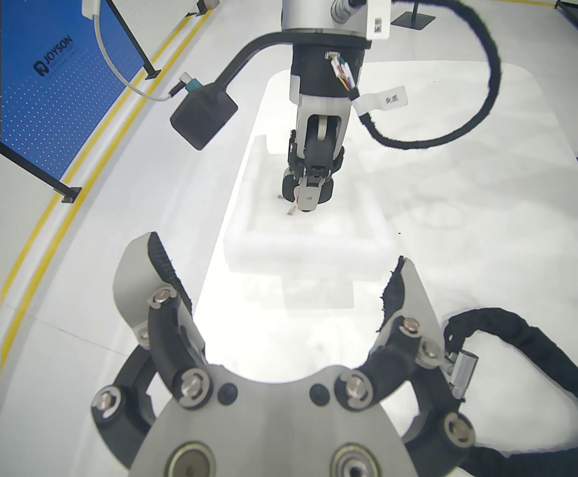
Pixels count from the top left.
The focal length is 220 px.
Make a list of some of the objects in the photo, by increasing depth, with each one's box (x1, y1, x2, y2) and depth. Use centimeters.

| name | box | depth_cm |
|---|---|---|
| black metal stand | [391, 1, 435, 30] | 162.1 |
| black metal stand | [106, 0, 161, 80] | 209.0 |

